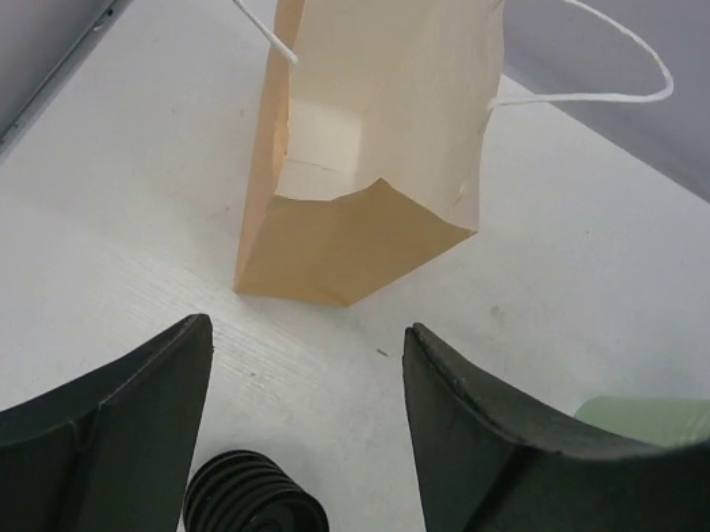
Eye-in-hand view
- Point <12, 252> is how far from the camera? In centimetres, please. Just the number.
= 45.0
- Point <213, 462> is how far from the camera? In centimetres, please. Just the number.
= 42.7
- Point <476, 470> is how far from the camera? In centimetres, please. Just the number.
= 7.7
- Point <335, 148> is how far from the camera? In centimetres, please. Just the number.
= 55.2
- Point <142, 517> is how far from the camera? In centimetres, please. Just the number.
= 9.3
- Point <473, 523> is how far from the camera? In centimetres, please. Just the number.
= 7.9
